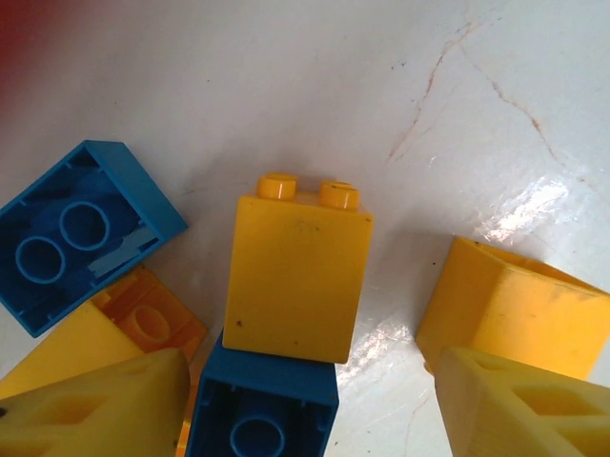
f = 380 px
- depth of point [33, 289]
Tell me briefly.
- That's 10.4 centimetres.
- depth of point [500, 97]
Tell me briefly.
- That's 11.1 centimetres.
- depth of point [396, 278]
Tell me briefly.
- That's 12.2 centimetres.
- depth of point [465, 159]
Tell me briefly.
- That's 11.5 centimetres.
